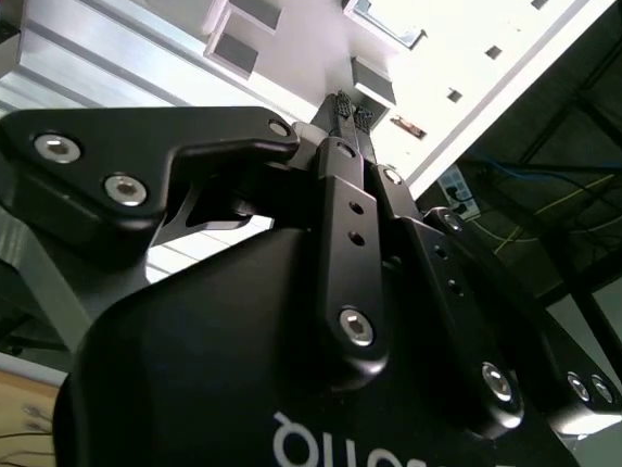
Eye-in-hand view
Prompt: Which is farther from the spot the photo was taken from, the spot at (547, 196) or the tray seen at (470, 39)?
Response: The spot at (547, 196).

